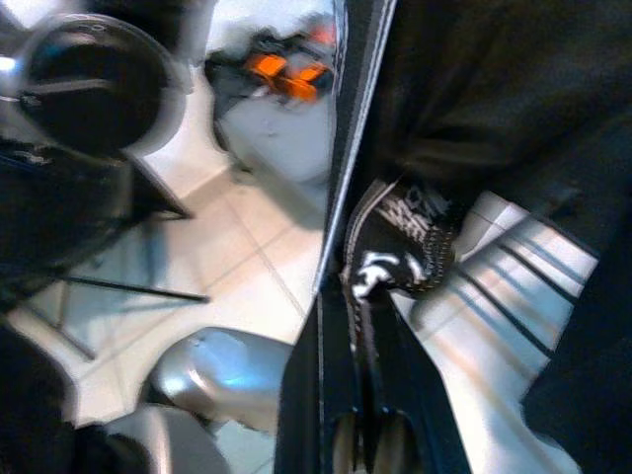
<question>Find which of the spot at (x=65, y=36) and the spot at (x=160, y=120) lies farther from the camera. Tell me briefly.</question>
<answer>I think the spot at (x=160, y=120).</answer>
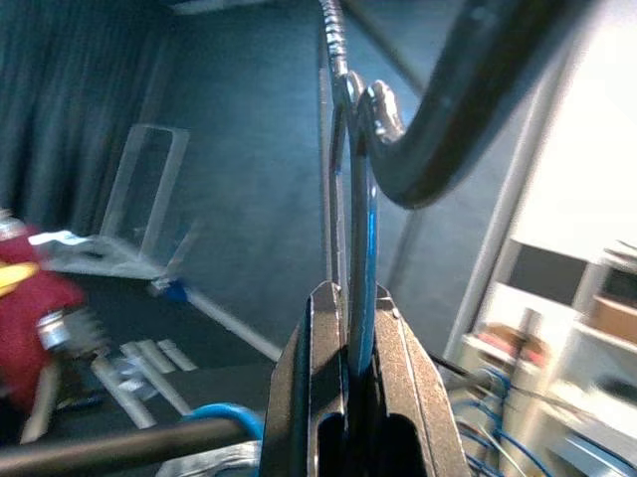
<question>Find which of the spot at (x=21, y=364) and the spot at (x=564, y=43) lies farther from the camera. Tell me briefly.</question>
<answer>I think the spot at (x=21, y=364).</answer>
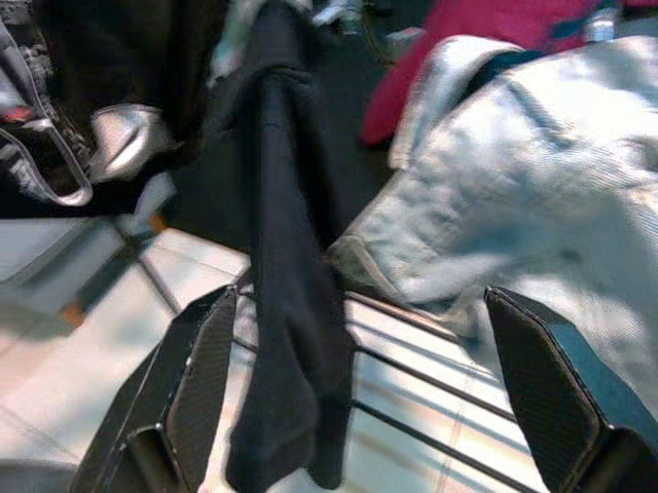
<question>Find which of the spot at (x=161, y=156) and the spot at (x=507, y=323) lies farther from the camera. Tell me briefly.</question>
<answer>I think the spot at (x=161, y=156).</answer>
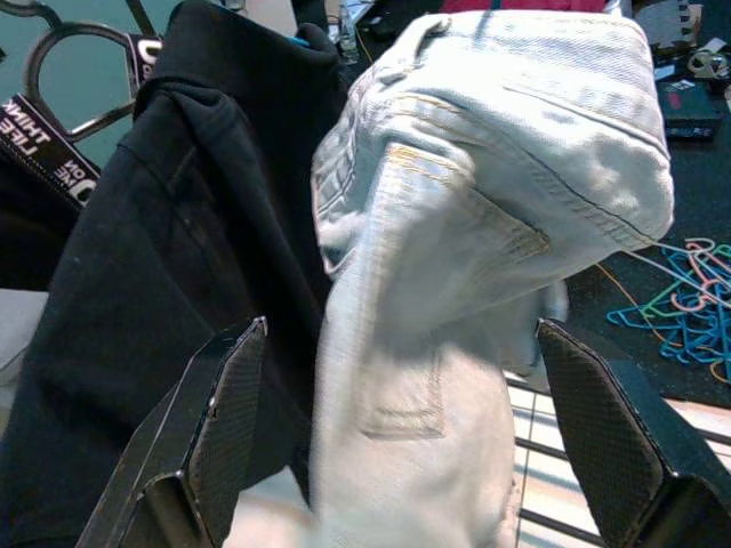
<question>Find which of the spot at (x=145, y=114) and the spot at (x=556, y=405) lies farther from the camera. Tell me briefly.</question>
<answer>I think the spot at (x=145, y=114).</answer>
